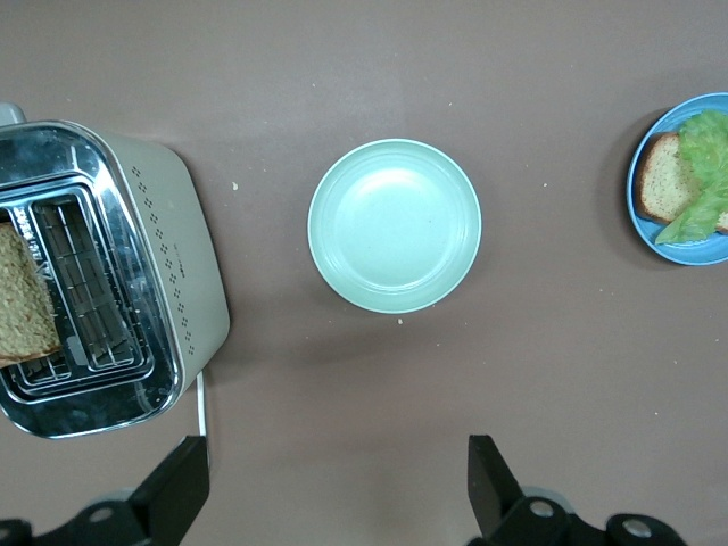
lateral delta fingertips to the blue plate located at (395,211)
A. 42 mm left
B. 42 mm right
B. 42 mm right
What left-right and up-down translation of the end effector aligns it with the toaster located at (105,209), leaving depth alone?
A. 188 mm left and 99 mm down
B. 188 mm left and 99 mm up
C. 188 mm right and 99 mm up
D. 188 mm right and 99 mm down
B. 188 mm left and 99 mm up
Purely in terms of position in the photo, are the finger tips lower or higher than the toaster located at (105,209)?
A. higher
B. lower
B. lower
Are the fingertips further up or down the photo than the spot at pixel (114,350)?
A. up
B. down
B. down
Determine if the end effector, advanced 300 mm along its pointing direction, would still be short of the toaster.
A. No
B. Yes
A. No
